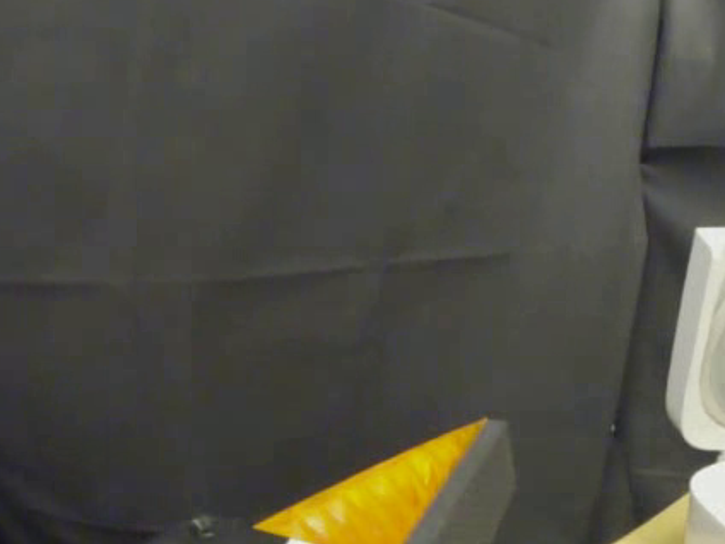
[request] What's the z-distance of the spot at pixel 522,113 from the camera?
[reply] Looks like 85.1 centimetres.
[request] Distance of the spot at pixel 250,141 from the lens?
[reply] I'd estimate 63.3 centimetres.
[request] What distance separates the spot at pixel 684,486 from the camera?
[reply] Maybe 99.2 centimetres.
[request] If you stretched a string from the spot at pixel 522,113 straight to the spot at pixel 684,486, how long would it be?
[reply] The distance is about 97.3 centimetres.
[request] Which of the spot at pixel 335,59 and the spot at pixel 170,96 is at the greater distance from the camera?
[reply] It's the spot at pixel 335,59.
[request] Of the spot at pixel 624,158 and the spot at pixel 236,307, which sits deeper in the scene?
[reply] The spot at pixel 624,158 is further away.
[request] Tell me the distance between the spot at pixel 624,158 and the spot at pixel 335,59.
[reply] It's about 67.8 centimetres.
